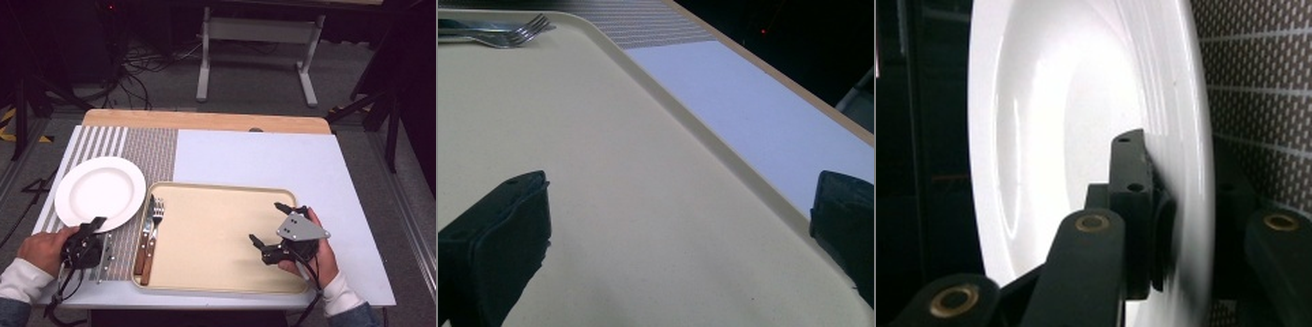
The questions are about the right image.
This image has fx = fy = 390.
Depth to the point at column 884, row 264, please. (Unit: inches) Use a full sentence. The point at column 884, row 264 sits 63.3 inches from the camera.
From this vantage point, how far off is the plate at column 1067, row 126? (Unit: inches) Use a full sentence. The picture puts the plate at column 1067, row 126 at a depth of 8.8 inches.
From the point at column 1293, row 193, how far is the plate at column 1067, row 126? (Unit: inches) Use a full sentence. The distance from the point at column 1293, row 193 to the plate at column 1067, row 126 is 5.3 inches.
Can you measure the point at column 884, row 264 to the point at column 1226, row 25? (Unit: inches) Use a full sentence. The estimated distance from the point at column 1226, row 25 to the point at column 884, row 264 is 69.2 inches.
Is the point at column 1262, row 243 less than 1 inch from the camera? Nope
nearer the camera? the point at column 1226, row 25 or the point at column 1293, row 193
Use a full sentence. In this photo, of the point at column 1226, row 25 and the point at column 1293, row 193, the one closer to the camera is the point at column 1293, row 193.
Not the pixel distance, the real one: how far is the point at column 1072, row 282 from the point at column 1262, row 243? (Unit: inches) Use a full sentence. The 3D distance between the point at column 1072, row 282 and the point at column 1262, row 243 comes to 1.4 inches.
